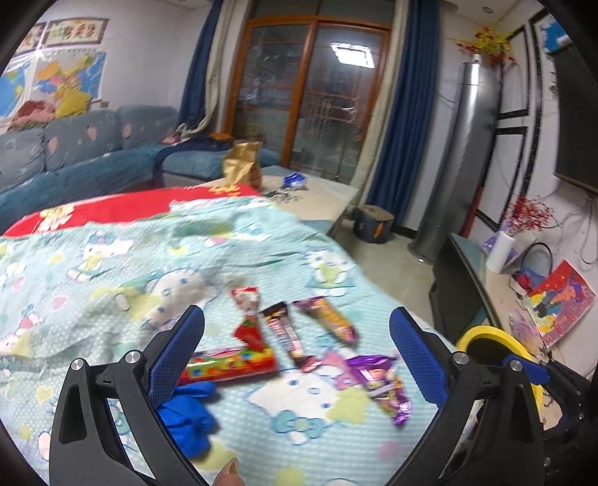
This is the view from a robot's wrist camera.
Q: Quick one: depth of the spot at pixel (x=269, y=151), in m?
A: 2.09
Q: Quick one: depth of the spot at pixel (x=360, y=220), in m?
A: 1.82
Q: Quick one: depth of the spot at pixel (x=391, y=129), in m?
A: 1.67
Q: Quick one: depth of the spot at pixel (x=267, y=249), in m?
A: 0.32
